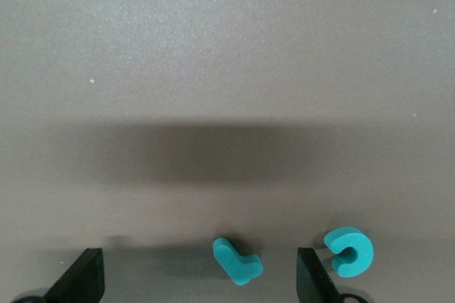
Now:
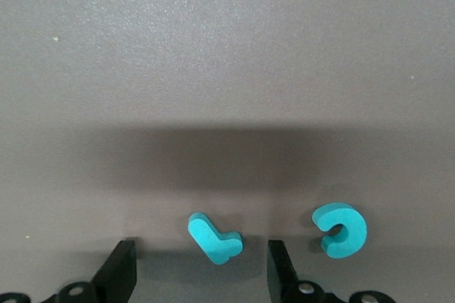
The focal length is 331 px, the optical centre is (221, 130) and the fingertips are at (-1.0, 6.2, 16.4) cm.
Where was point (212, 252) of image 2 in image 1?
[235, 274]
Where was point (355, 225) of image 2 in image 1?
[363, 248]
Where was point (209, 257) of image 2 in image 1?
[231, 278]
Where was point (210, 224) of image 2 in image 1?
[232, 249]
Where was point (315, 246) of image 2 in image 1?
[327, 265]
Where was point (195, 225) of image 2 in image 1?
[219, 251]
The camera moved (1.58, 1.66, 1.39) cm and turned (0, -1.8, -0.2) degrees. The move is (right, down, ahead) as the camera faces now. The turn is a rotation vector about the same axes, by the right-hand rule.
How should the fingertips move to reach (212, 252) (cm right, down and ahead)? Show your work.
In image 1: (235, 274)
Lens distortion: small
Without the rotation = (235, 274) rotated by (0, 1.8, 0.2) degrees = (245, 274)
Disparity in x = 245 - 212 = 33 px
Pixels from centre = 245 - 221 = 24 px
Depth = (focal length * move right - pixels from centre * move ahead) / disparity = (331 * 1.58 - 24 * 1.39) / 33 = (522.98 - 33.36) / 33 = 489.62 / 33 = 14.8 cm
Right of the camera = (x - centre x) * depth / focal length = (212 - 221) * 14.8 / 331 = -0.4 cm
Down from the camera = (y - centre y) * depth / focal length = (252 - 130) * 14.8 / 331 = 5.5 cm
From the fingertips = (right, down, depth) - fingertips = (-0.4, 5.5, 14.8) - (-1.0, 6.2, 16.4) = (0.6, -0.7, -1.6) cm
Between the fingers? yes
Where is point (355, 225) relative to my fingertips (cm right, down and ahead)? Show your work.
In image 1: (363, 248)
Lens distortion: small
Without the rotation = (363, 248) rotated by (0, 1.8, 0.2) degrees = (375, 250)
Disparity in y = 250 - 225 = 25 px
Pixels from centre = 250 - 130 = 120 px
Depth = (focal length * move down - pixels from centre * move ahead) / disparity = (331 * 1.66 - 120 * 1.39) / 25 = (549.46 - 166.8) / 25 = 382.66 / 25 = 15.3 cm
Right of the camera = (x - centre x) * depth / focal length = (355 - 221) * 15.3 / 331 = 6.2 cm
Down from the camera = (y - centre y) * depth / focal length = (225 - 130) * 15.3 / 331 = 4.4 cm
From the fingertips = (right, down, depth) - fingertips = (6.2, 4.4, 15.3) - (-1.0, 6.2, 16.4) = (7.2, -1.8, -1.1) cm
Between the fingers? no
